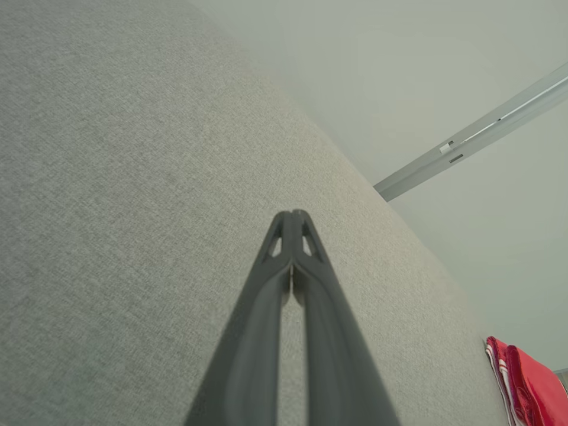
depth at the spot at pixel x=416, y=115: 0.725 m
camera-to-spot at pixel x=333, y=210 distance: 0.342 m
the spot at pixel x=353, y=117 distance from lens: 0.759 m
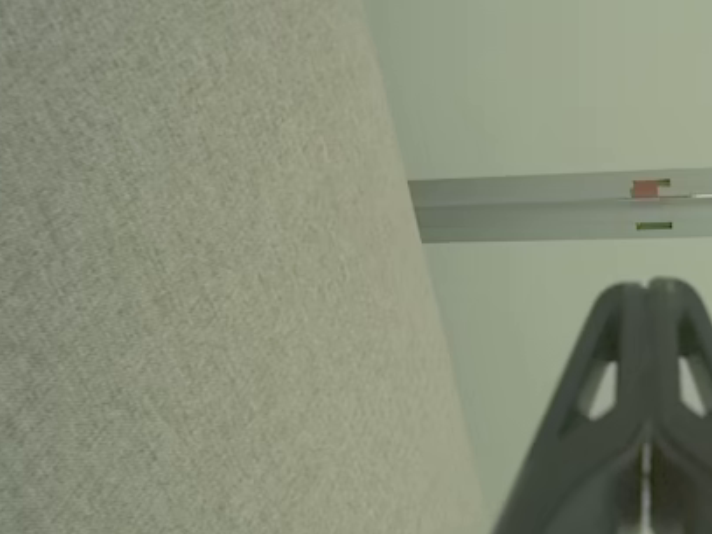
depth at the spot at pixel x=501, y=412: 0.950 m
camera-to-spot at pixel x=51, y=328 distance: 0.231 m
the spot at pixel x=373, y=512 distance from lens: 0.414 m
